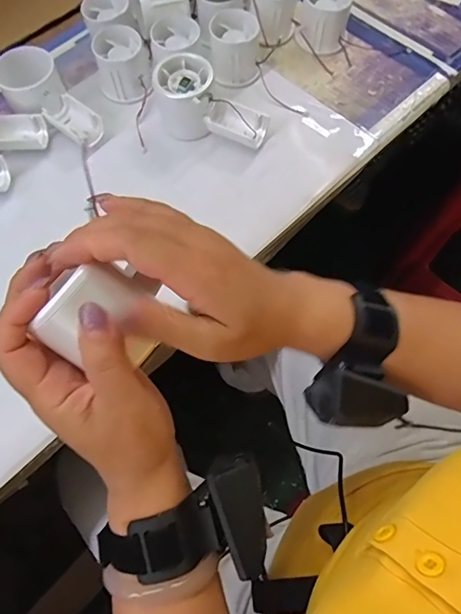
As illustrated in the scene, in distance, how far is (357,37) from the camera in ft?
1.69

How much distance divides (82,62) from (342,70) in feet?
0.95

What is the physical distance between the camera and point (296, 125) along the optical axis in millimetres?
464

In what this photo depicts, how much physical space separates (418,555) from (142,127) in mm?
432

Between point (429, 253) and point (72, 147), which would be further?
point (429, 253)

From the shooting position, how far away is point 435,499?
24.4 cm

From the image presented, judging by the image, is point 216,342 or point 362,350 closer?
point 216,342

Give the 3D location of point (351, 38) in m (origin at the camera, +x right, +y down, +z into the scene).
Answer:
(0.138, -0.307, 0.512)

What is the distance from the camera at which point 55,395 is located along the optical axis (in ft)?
0.78

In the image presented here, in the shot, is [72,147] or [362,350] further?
[72,147]

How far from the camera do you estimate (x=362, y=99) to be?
1.573 ft

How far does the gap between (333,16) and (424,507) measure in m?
0.47

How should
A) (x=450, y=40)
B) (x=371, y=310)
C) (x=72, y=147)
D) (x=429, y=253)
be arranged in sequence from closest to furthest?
(x=371, y=310) → (x=72, y=147) → (x=450, y=40) → (x=429, y=253)

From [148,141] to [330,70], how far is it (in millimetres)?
218

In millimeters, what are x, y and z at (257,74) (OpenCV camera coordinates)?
(29, -253, 489)

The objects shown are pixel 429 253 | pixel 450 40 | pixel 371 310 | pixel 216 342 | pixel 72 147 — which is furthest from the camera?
pixel 429 253

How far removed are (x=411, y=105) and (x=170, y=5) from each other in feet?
0.90

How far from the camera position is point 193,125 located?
455 mm

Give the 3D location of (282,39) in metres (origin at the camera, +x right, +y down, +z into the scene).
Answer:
(0.059, -0.306, 0.512)

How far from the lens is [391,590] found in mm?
218

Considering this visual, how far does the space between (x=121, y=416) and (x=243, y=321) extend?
8.1cm

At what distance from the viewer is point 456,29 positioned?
1.702ft

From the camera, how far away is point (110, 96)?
1.592 ft
